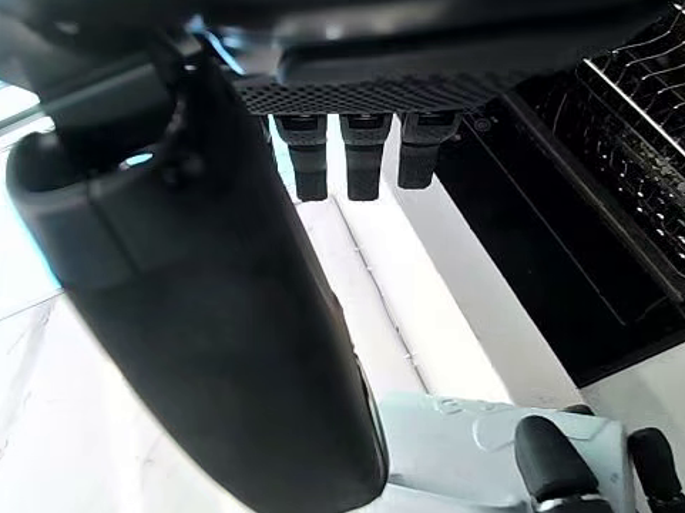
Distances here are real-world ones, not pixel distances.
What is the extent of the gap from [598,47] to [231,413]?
6.9 centimetres

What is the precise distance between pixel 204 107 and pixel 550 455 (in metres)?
0.161

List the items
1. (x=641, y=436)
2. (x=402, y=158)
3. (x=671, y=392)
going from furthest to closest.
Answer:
1. (x=671, y=392)
2. (x=641, y=436)
3. (x=402, y=158)

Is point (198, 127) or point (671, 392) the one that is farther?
point (671, 392)

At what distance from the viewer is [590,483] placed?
144mm

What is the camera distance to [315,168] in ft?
0.521

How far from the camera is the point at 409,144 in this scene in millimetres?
145

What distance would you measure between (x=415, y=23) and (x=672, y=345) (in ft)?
1.179

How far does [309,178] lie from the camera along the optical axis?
162 millimetres

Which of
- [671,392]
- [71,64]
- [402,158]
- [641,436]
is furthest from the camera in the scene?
[671,392]

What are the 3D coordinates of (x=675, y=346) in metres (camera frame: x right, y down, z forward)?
(0.234, 0.063, 0.310)

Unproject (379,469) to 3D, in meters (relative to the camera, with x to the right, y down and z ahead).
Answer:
(0.008, 0.045, 0.094)

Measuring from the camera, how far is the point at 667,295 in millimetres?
329

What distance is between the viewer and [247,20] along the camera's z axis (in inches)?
1.77

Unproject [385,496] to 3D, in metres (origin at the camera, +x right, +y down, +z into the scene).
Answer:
(0.017, 0.097, 0.181)

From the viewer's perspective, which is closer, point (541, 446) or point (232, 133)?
point (232, 133)

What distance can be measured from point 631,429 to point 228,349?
1.057 feet

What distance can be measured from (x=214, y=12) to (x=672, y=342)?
1.230 ft

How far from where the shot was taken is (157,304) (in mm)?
53

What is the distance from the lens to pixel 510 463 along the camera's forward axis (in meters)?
0.181

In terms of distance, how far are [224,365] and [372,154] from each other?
0.116 m

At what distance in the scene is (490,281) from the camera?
1.029 feet

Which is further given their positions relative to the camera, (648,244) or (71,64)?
(648,244)
